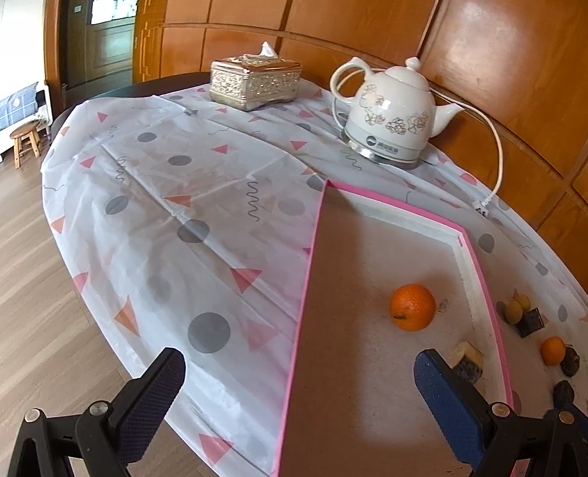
**Which object has the greater depth, the spot at (243, 270) or the spot at (426, 470)?**
spot at (243, 270)

**Now find how far the spot at (143, 206) is from the spot at (131, 308). In millimetres, please. Leave out the unit.**
111

**How far does the camera sit from the table seen at (194, 208), in millimetres? Leave out the unit.**
263

**Who's closer to the camera, the spot at (131, 308) or the spot at (357, 268)?**
spot at (131, 308)

**The spot at (310, 458) is how far from the camera, in millimetres? Leave out the unit.**
126

**Check whether the distance from the camera to the spot at (143, 206) exceeds 600 millimetres. Answer yes or no.**
No.

